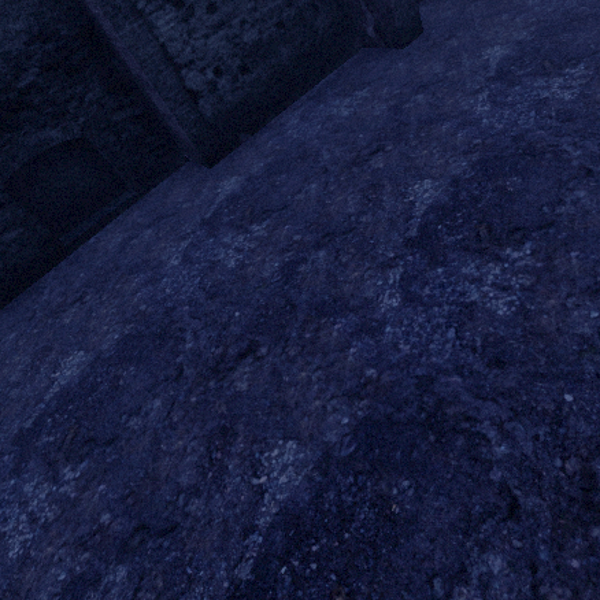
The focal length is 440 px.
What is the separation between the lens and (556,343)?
10.6 ft

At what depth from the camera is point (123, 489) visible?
4219 millimetres

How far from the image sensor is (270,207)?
20.0 feet

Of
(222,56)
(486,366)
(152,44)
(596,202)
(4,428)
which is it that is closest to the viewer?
(486,366)

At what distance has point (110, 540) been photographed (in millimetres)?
3966

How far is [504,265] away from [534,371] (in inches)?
43.6

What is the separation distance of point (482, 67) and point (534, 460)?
19.0ft

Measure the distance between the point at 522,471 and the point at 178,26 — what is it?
7109 mm

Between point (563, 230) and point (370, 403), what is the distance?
2397 millimetres

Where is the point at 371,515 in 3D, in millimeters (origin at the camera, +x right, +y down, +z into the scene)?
(517, 1475, 3140)

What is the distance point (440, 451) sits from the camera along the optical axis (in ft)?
10.4

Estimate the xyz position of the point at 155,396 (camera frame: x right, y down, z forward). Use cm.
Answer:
(-143, 95, 477)

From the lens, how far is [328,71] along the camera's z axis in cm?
820

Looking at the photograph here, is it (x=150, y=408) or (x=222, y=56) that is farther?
(x=222, y=56)

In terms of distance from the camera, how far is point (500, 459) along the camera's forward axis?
2963 millimetres

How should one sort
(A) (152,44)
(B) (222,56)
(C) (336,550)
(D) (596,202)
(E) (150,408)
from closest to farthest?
(C) (336,550) → (D) (596,202) → (E) (150,408) → (A) (152,44) → (B) (222,56)

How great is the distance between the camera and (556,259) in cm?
366

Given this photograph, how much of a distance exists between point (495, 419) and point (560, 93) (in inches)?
173

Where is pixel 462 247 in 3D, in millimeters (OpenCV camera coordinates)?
(1641, -535, 4212)

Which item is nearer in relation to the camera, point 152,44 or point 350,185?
point 350,185

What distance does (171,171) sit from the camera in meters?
8.12

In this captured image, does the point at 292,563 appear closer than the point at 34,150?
Yes

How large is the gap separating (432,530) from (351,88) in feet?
22.9
